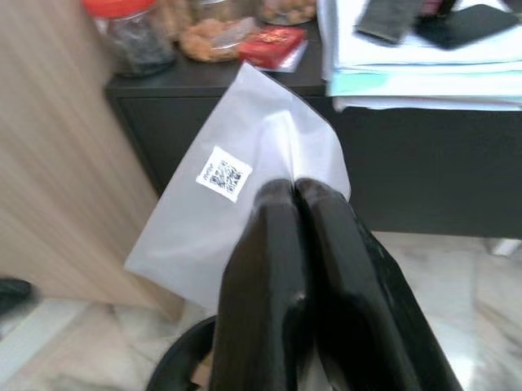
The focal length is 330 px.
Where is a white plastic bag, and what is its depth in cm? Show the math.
Pixel: (237, 204)
Opposite edges: (187, 299), (310, 108)
Apparent size = sqrt((310 - 187)**2 + (299 - 108)**2) = 227 px
Physical size ~ 8.3 cm
Depth = focal length * physical size / apparent size = 330 * 8.3 / 227 = 12.1 cm
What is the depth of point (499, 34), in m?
0.385
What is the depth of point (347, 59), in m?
0.385
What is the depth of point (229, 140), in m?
0.116
